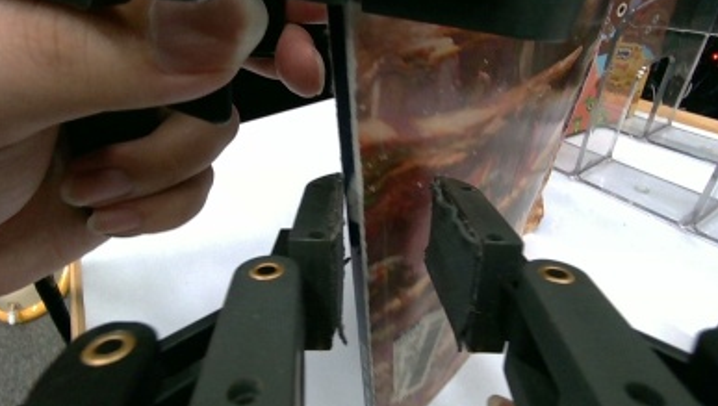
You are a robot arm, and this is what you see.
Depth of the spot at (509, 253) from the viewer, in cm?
7.6 centimetres
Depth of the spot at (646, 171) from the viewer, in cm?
31.4 centimetres
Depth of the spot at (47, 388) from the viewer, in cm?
4.6 centimetres
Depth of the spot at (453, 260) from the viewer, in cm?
8.6 centimetres
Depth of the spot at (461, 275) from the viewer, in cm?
8.2 centimetres
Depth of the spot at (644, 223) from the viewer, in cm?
26.7 centimetres
